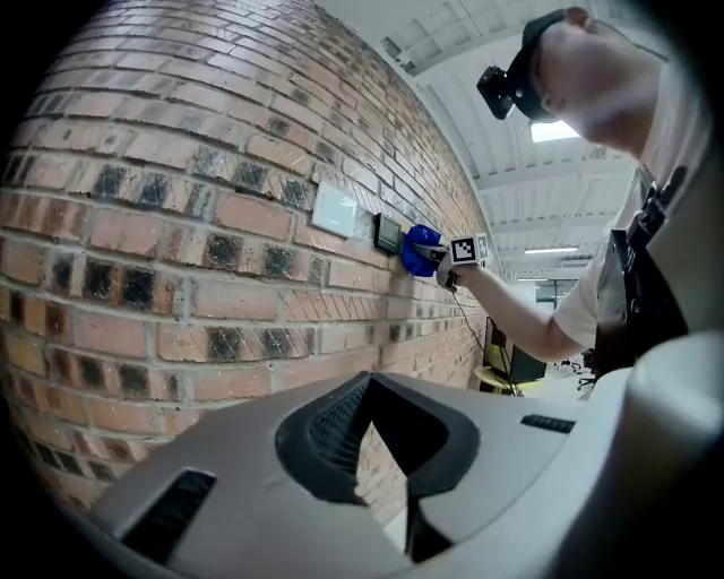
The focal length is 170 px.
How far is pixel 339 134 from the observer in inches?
12.19

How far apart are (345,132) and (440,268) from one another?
16.30 inches

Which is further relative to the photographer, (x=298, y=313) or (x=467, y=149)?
(x=467, y=149)

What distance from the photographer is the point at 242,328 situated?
0.20 m

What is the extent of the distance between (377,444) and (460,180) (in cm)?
162.4

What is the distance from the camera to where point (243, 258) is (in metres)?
0.21

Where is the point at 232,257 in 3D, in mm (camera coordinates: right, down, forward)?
(-176, -43, 195)

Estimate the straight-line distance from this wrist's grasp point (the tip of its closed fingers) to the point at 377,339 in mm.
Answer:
300

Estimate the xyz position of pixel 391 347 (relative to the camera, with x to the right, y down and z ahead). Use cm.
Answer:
(7.7, 15.8, 44.4)

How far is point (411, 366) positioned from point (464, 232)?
969 millimetres

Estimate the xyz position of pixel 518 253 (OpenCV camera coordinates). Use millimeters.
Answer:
(3704, -852, 3207)

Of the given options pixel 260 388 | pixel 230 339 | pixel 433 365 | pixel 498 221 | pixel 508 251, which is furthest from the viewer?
pixel 508 251

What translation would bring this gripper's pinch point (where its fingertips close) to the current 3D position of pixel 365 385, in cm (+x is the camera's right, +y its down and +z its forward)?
(-0.6, 0.5, -1.3)

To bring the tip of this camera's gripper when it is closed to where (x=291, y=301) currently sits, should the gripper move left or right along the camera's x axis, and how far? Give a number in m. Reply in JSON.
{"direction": "left", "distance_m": 0.122}

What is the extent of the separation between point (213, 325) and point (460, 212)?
128.6 centimetres

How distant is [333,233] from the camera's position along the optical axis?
30.9 cm

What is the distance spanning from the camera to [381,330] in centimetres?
41.2

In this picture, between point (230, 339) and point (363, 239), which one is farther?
point (363, 239)

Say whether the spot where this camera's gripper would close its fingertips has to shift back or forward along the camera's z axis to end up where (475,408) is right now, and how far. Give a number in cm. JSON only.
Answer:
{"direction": "back", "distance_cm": 5.2}

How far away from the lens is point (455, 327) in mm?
865

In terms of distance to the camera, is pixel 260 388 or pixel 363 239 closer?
pixel 260 388

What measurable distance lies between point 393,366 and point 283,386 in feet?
1.00

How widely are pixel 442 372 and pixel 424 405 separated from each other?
865mm

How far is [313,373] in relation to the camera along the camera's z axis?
0.28 metres

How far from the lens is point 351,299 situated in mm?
343

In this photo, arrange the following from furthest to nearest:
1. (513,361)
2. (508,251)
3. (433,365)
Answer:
(508,251), (513,361), (433,365)

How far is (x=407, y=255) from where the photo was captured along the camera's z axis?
477mm
